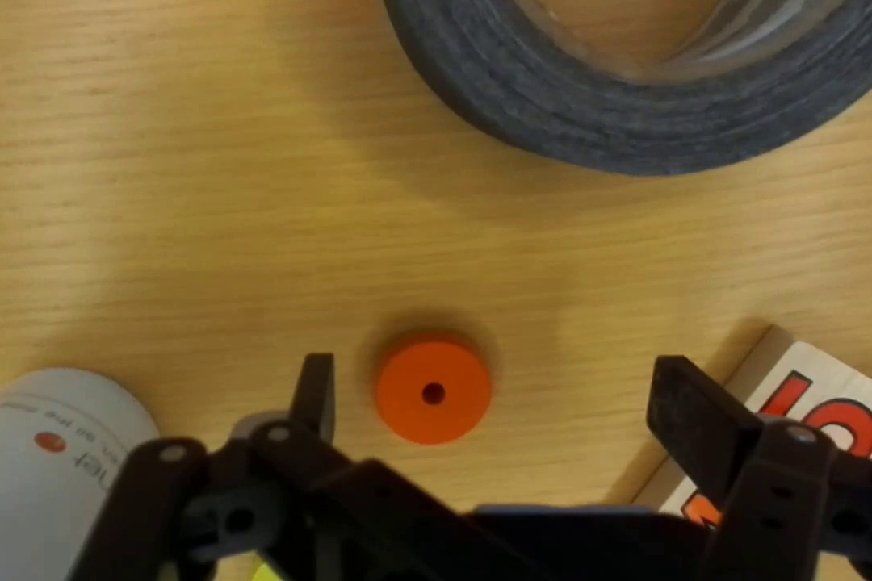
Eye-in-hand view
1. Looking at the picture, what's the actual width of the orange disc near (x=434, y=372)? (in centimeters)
3.8
